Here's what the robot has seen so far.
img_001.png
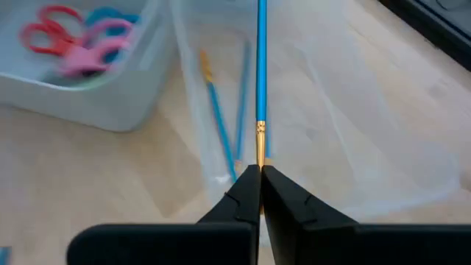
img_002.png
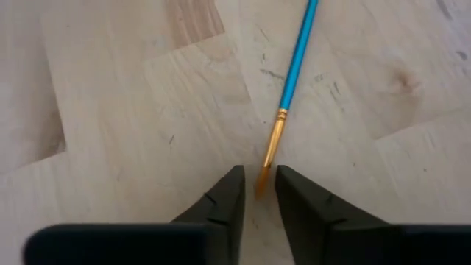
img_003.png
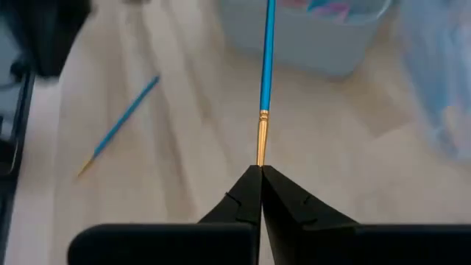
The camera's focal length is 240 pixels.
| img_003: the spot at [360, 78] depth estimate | 27.4 centimetres |
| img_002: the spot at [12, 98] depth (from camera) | 8.4 centimetres |
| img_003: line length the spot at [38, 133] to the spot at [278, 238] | 34.5 centimetres |
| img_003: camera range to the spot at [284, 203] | 7.0 centimetres |
